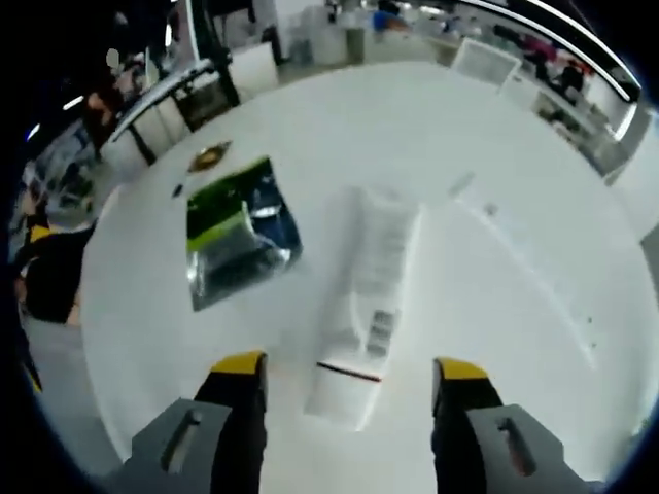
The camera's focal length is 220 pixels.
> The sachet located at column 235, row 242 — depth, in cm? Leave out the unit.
18
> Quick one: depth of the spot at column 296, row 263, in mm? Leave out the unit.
174
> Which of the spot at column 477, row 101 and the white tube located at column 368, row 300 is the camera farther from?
spot at column 477, row 101
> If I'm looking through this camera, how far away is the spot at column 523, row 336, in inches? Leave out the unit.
5
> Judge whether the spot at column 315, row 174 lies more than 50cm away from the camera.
No.
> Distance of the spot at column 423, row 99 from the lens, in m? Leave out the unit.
0.31
